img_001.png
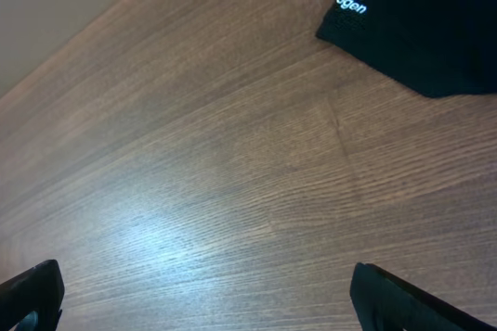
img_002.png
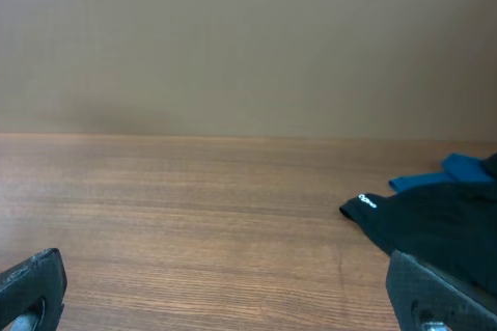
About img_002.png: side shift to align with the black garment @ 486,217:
right by 28.9 centimeters
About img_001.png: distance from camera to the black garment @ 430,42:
21.7 centimeters
